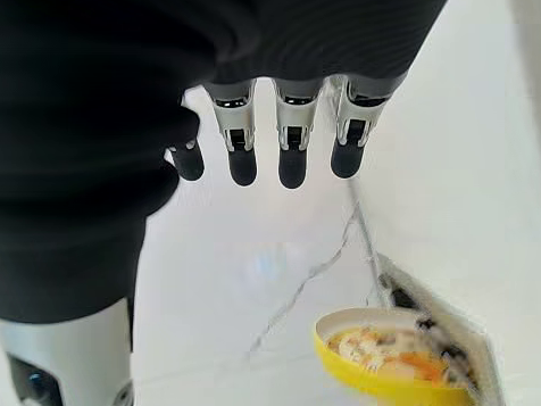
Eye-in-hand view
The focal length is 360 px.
The depth offset of pixel (160, 398) relative to pixel (504, 109) is 59.5 cm.
The camera sees pixel (193, 344) at a depth of 75.0 cm.
Of pixel (138, 132) and pixel (232, 224), the camera is closer to pixel (138, 132).
Going straight from pixel (232, 224) to pixel (189, 375) covers 34.8 cm.
Pixel (140, 348) lies at roughly 76.7 cm from the camera.
Pixel (189, 375) sits 75.1 cm from the camera.
The direct distance between pixel (504, 109) and pixel (138, 132) works out to 16.6 cm.
